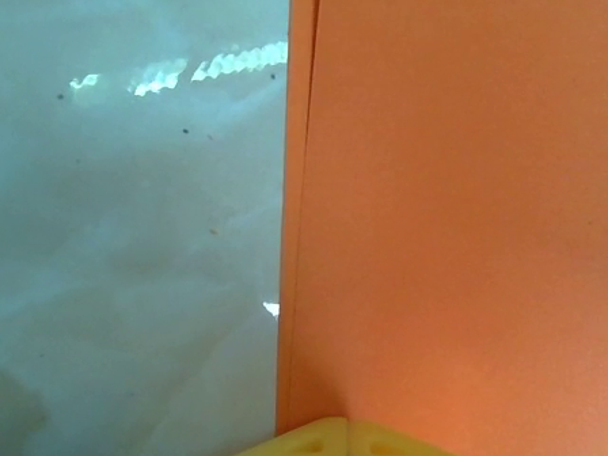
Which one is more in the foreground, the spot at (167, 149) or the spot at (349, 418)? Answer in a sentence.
The spot at (167, 149) is in front.

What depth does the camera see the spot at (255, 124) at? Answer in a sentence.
The spot at (255, 124) sits about 71 millimeters away.

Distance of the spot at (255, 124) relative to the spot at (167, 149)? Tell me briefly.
12 millimeters

